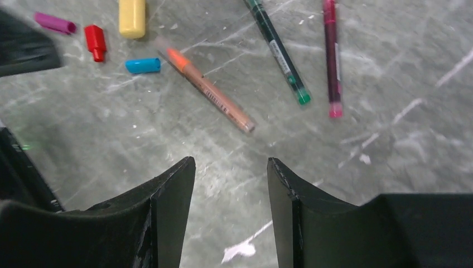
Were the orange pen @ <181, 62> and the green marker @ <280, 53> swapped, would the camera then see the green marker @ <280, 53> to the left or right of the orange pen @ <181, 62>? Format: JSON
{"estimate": "left"}

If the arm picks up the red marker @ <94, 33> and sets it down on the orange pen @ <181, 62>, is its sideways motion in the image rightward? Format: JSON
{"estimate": "yes"}

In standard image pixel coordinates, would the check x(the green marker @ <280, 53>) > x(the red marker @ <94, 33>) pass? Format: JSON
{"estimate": "yes"}

